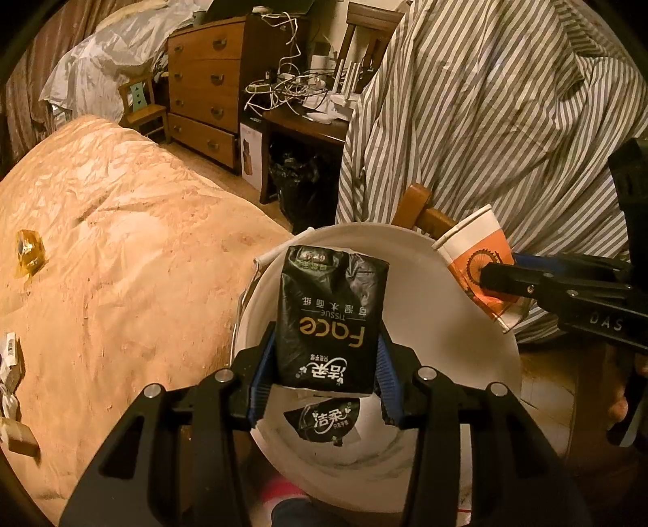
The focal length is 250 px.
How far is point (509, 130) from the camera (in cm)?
40.9
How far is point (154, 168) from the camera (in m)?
0.293
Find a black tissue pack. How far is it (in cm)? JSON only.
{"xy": [330, 316], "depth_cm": 10.3}
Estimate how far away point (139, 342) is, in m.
0.158
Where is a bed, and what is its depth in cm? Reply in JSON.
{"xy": [121, 251], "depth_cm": 19.9}
